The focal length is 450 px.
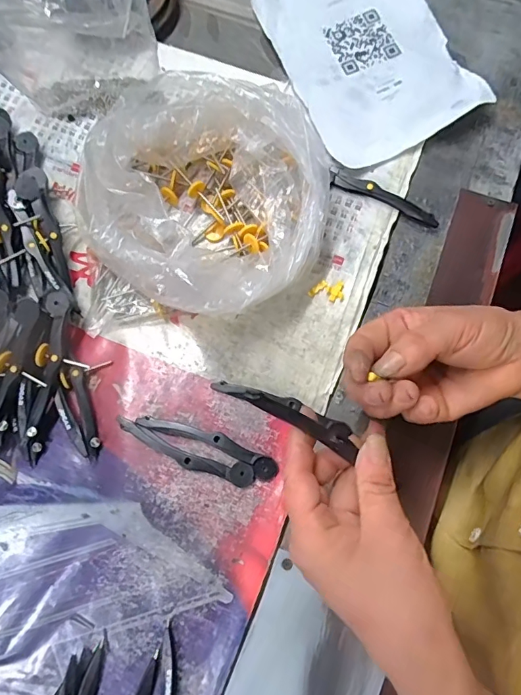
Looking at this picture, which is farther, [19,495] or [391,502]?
[19,495]

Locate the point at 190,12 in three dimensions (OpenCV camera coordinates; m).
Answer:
(-0.067, -0.318, 0.431)

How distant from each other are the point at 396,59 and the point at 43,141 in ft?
1.07

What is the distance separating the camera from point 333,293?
369 millimetres

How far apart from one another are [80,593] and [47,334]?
193 millimetres

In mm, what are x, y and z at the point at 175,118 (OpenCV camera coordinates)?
(-64, -175, 346)

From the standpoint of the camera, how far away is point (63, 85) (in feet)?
1.34

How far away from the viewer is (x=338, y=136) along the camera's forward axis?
39.4 cm

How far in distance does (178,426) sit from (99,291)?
12.8 cm

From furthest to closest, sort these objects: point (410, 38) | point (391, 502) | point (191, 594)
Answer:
point (410, 38) > point (191, 594) > point (391, 502)

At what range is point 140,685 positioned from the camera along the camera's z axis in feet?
1.03

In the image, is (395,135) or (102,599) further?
(395,135)

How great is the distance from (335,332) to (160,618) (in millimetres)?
247

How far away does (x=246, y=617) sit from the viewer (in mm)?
321

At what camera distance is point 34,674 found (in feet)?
1.04

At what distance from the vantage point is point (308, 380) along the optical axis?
0.36 m

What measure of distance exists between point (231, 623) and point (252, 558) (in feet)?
0.15

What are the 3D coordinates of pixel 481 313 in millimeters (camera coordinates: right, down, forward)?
(137, -21, 282)

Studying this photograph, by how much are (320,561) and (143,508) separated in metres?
0.16

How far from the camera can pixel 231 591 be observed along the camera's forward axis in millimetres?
326

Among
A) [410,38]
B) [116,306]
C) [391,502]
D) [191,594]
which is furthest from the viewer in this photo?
[410,38]

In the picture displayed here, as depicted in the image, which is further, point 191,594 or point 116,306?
point 116,306

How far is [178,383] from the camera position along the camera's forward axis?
36.1 cm
